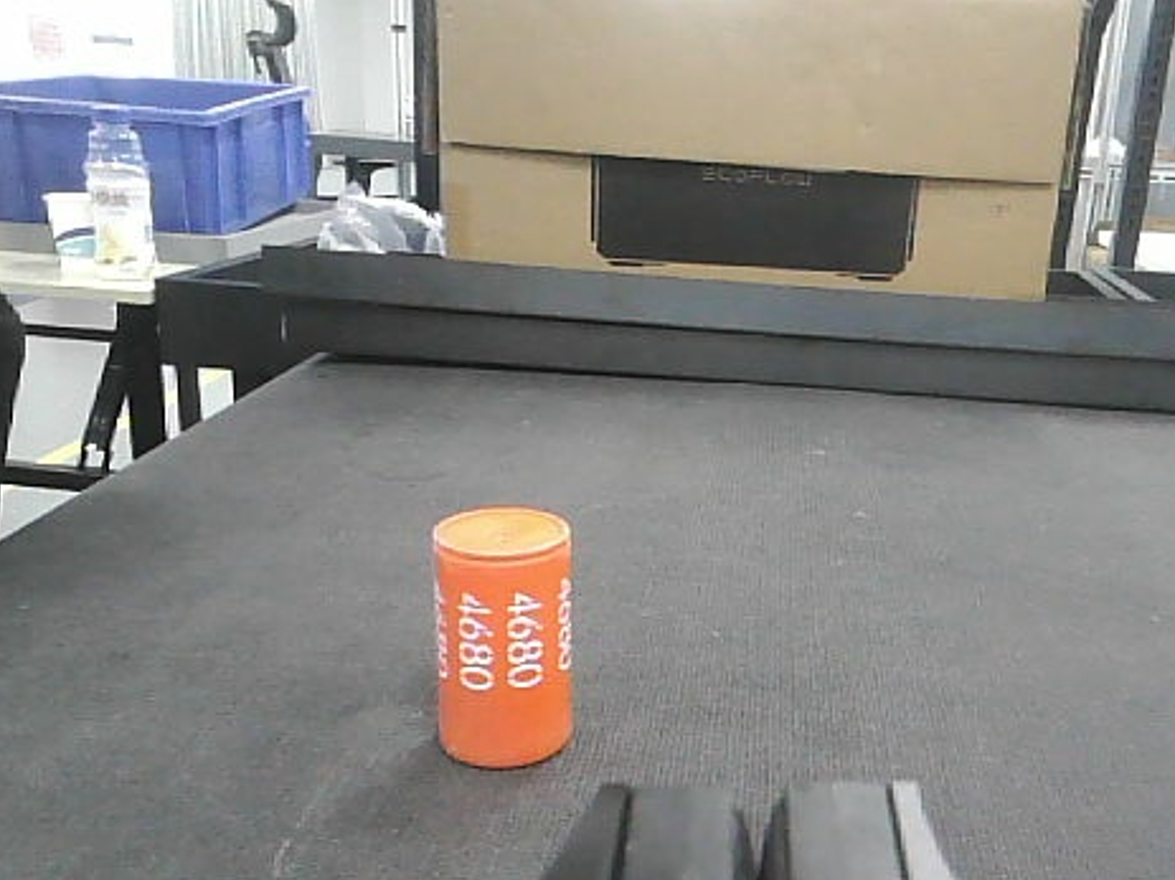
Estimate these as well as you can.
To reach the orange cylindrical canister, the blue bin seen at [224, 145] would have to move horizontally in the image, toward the right.
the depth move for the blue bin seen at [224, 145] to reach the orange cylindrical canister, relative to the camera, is closer
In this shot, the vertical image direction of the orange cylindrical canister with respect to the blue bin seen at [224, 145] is down.
